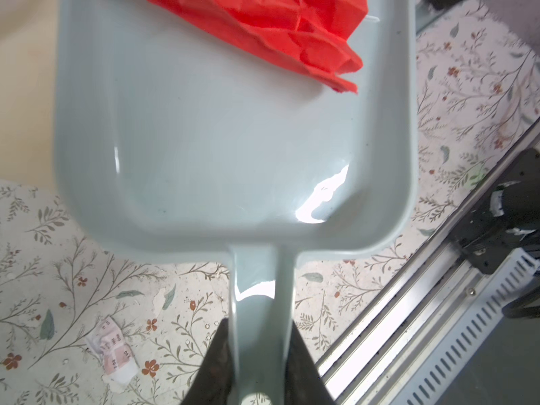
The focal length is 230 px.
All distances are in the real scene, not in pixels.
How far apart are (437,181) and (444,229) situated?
2.66 inches

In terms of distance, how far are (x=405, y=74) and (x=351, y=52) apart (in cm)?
2.3

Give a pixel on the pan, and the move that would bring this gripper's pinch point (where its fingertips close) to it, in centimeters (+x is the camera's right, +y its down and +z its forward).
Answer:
(225, 140), offset (-1.1, -7.3, -0.5)

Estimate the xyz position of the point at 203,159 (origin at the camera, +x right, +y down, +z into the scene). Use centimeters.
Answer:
(-2.6, -1.6, 8.7)

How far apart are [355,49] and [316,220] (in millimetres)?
72

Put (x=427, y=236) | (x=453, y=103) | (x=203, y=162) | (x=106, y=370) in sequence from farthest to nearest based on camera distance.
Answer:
1. (x=453, y=103)
2. (x=427, y=236)
3. (x=106, y=370)
4. (x=203, y=162)

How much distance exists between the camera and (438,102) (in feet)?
1.257

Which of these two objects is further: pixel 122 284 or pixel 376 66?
pixel 122 284

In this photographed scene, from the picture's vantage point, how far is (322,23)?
3.84 inches

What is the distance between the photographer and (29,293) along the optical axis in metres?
0.269

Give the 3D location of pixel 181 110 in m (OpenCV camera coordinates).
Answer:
(-0.034, -0.033, 0.086)

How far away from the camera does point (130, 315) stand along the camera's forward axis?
280 mm

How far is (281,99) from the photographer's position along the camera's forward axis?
94 mm

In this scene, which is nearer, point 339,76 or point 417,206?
point 339,76

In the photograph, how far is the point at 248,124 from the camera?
0.298ft

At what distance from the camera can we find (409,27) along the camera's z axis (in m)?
0.093

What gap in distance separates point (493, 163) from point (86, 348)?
623 mm

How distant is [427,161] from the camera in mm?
364
